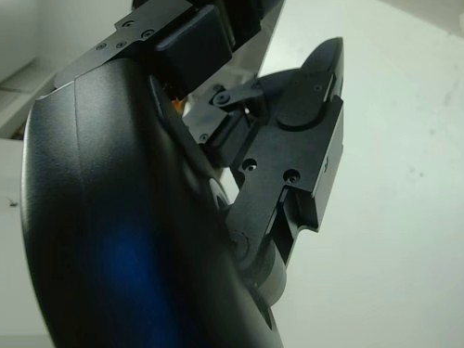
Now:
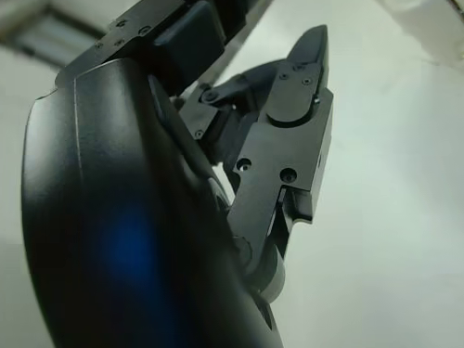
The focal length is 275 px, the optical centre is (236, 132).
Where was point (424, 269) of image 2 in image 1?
out of view
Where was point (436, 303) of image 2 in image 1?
out of view
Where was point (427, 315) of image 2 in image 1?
out of view
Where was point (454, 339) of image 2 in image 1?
out of view
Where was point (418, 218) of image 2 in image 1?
out of view
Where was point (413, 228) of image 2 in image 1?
out of view
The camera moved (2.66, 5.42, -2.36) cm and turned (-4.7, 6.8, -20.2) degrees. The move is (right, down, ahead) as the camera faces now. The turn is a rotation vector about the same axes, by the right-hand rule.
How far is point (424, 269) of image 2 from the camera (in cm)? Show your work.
Same point in image 1: out of view, so can't triangulate
Estimated depth: about 20.1 cm
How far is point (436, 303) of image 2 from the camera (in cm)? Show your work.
Same point in image 1: out of view, so can't triangulate
Estimated depth: about 18.8 cm
